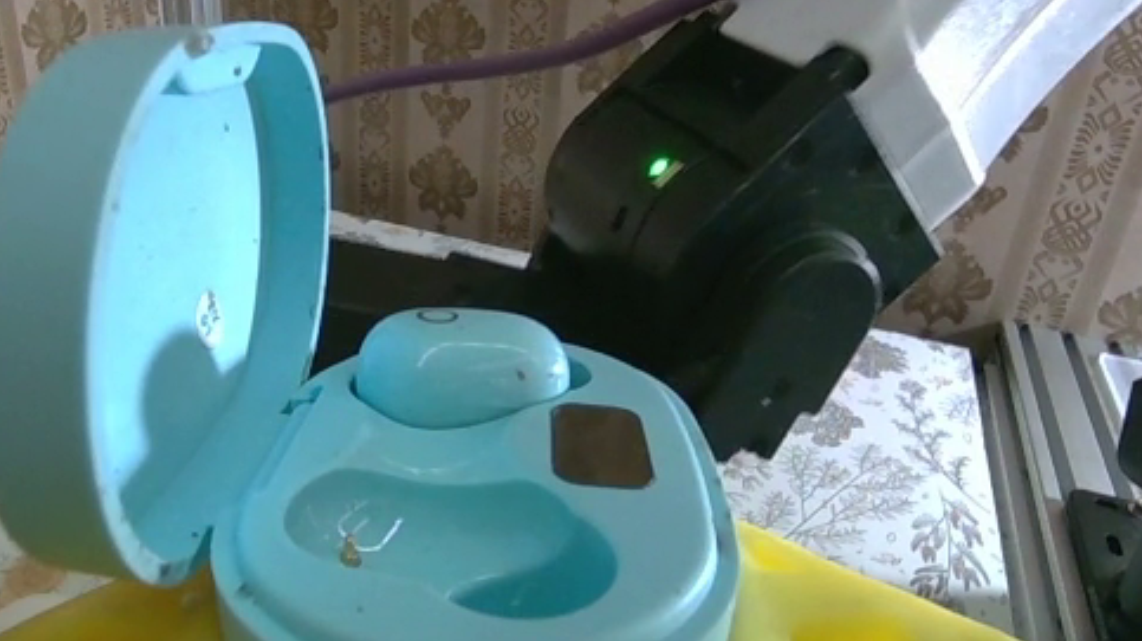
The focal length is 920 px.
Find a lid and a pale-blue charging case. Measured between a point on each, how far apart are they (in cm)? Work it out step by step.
Lid: at (154, 244), depth ~ 7.8 cm
Pale-blue charging case: at (464, 533), depth ~ 7.1 cm
Difference across the image ~ 3.5 cm
Depth difference = 7.8 - 7.1 = 0.7 cm
Distance = sqrt(difference across the image**2 + depth difference**2) = sqrt(3.5**2 + 0.7**2) = 3.6 cm
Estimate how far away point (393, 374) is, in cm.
8.6
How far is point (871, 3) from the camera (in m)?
0.199
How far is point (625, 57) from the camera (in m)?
0.735
